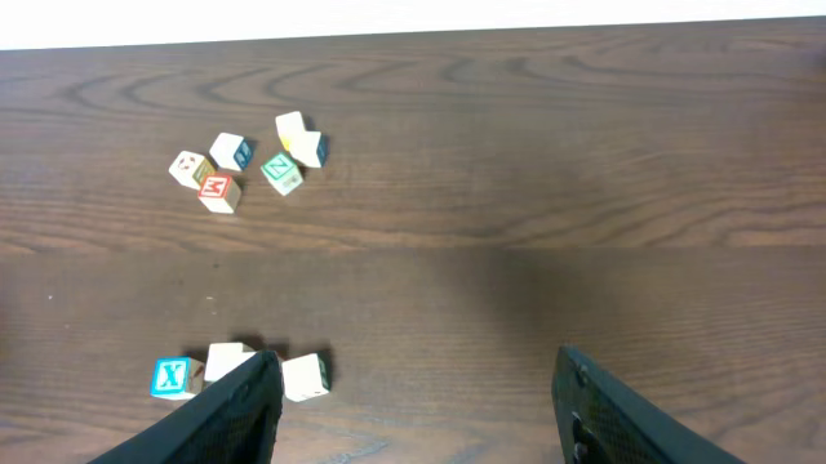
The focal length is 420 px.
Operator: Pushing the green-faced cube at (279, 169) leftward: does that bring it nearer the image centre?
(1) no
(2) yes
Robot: 1
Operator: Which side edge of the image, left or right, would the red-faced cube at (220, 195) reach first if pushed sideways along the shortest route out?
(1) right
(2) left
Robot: 2
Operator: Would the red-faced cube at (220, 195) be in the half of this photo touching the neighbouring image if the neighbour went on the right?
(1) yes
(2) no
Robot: 2
